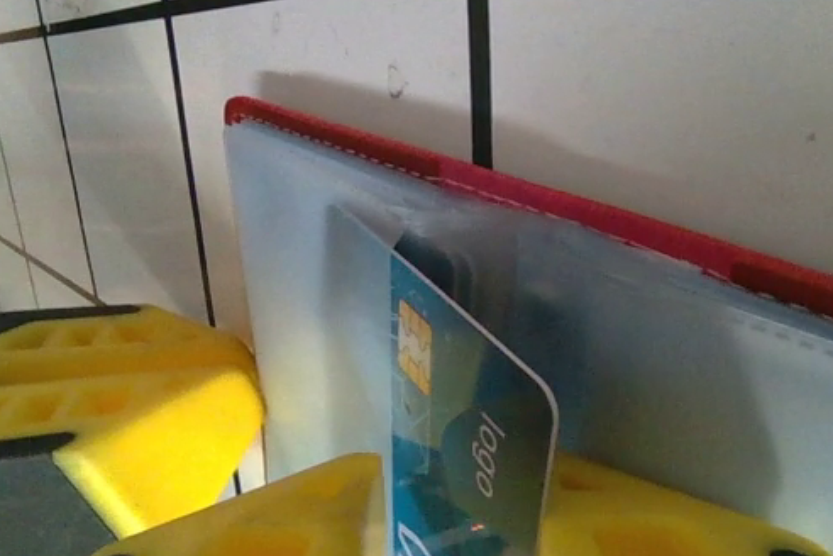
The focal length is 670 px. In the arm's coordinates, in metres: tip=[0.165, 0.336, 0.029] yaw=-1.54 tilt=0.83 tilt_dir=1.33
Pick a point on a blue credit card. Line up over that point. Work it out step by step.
Blue credit card: pixel (474, 453)
Spot straight below the gripper: (446, 486)
Offset right in the picture ≈ 0.011 m
Offset up in the picture ≈ 0.013 m
Picture right, in the arm's axes = (cos(yaw), sin(yaw)) = (cos(-1.54), sin(-1.54)) = (0.031, -1.000)
Picture up, in the arm's axes = (-sin(yaw), cos(yaw)) = (1.000, 0.031)
Move = offset right × picture right + offset up × picture up = 0.011 × (0.031, -1.000) + 0.013 × (1.000, 0.031) = (0.013, -0.011) m
New position = tip + move = (0.165, 0.336) + (0.013, -0.011) = (0.178, 0.325) m
Length of the move = √(0.013² + (-0.011)²) = 0.017 m
Lined up already (within 0.02 m)? 0.017 < 0.02, so yes
